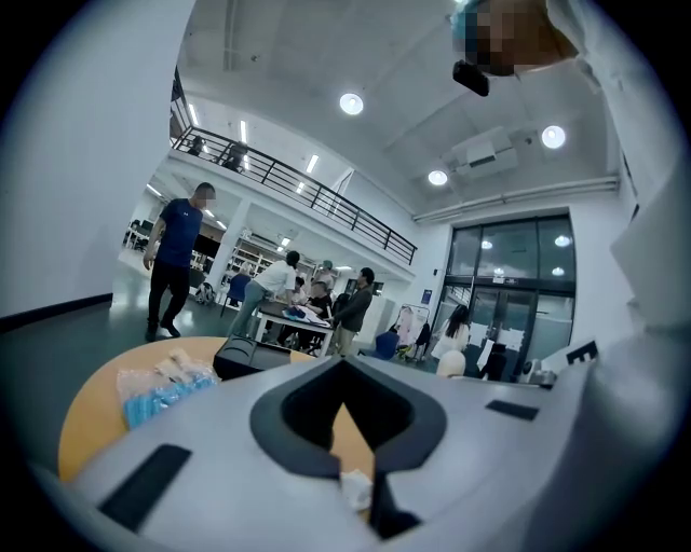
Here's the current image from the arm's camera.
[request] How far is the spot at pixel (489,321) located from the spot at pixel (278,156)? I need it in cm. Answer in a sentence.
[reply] The estimated distance from the spot at pixel (278,156) to the spot at pixel (489,321) is 714.2 cm.
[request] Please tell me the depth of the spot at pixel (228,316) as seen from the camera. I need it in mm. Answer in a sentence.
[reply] The estimated depth of the spot at pixel (228,316) from the camera is 2562 mm.
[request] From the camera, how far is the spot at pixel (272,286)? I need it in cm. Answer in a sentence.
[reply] Relative to the camera, the spot at pixel (272,286) sits at a depth of 184.4 cm.
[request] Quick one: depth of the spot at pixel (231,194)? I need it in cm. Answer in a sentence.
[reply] The distance between the lens and the spot at pixel (231,194) is 247.0 cm.
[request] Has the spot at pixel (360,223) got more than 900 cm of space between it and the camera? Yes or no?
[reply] No
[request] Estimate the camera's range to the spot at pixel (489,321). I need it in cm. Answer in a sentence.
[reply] The distance between the lens and the spot at pixel (489,321) is 305.2 cm.
